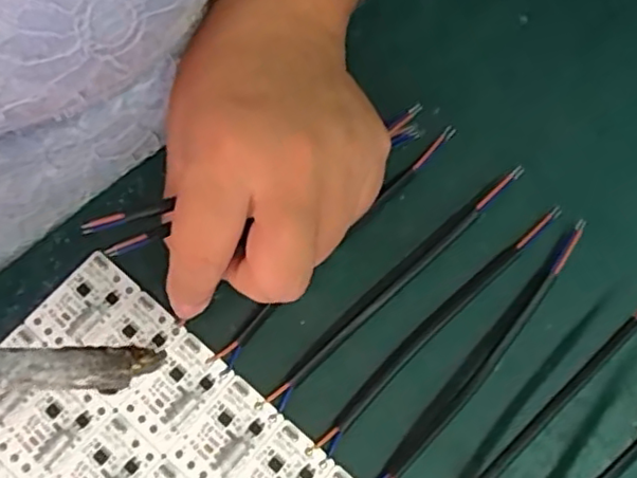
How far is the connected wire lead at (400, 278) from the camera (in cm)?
26.9
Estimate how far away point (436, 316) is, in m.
0.266
